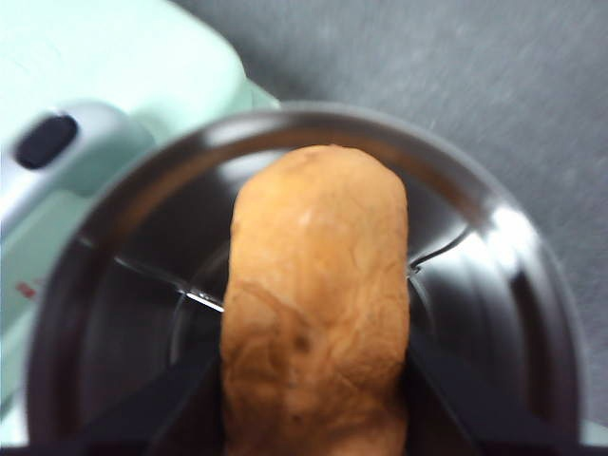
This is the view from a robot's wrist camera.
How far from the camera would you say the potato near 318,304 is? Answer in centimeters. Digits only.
8.0
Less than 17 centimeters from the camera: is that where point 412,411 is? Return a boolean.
true
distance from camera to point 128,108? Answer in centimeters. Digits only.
19.1
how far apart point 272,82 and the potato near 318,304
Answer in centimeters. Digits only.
24.8
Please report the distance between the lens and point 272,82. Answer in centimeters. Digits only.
29.8
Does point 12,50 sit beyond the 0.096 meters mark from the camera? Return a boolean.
true
